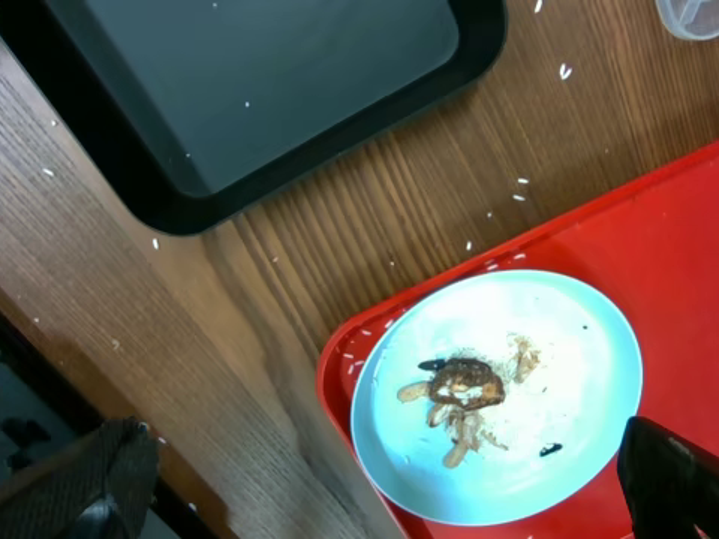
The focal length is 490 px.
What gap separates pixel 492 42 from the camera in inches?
8.58

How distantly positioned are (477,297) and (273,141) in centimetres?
14.3

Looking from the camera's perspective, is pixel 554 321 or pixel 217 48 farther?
pixel 554 321

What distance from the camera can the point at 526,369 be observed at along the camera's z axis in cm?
29.7

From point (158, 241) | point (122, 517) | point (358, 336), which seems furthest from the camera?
point (358, 336)

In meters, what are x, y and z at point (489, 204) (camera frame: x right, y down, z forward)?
(0.074, -0.037, 0.274)

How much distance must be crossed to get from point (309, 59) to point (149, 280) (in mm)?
148

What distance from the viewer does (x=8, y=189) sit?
0.840 ft

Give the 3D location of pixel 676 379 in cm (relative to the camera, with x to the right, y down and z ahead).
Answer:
(22.0, 7.7, 32.3)

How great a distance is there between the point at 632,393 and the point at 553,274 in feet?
0.33

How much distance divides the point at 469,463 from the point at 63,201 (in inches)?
11.39

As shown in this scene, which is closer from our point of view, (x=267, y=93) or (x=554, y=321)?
(x=267, y=93)

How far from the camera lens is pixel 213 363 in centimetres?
29.7

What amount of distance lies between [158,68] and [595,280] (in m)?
0.27

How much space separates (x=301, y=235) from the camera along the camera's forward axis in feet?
0.90

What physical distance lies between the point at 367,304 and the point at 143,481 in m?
0.20

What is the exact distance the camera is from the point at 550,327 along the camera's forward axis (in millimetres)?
291

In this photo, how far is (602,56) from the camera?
0.25m

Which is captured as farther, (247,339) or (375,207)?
(247,339)

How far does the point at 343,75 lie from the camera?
24.5 cm

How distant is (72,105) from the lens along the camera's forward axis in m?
0.22

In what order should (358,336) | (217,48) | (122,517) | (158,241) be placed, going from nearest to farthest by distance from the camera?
1. (122,517)
2. (217,48)
3. (158,241)
4. (358,336)

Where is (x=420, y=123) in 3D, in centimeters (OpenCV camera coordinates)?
(3.2, -7.8, 25.8)
